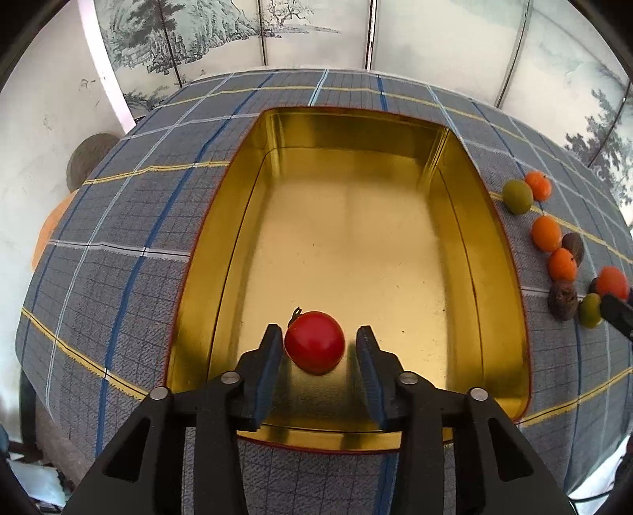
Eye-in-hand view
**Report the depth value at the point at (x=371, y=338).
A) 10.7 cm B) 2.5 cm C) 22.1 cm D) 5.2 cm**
A) 10.7 cm

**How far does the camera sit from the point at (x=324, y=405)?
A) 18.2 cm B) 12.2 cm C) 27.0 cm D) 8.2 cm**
B) 12.2 cm

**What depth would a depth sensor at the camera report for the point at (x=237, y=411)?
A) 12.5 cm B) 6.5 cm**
B) 6.5 cm

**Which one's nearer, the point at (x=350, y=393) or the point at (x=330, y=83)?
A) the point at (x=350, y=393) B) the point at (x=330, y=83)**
A) the point at (x=350, y=393)

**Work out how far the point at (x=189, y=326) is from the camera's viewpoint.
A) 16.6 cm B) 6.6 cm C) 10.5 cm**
C) 10.5 cm

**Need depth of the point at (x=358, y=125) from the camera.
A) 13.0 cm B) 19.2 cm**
B) 19.2 cm

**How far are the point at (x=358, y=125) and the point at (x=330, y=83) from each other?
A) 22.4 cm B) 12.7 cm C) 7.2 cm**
A) 22.4 cm

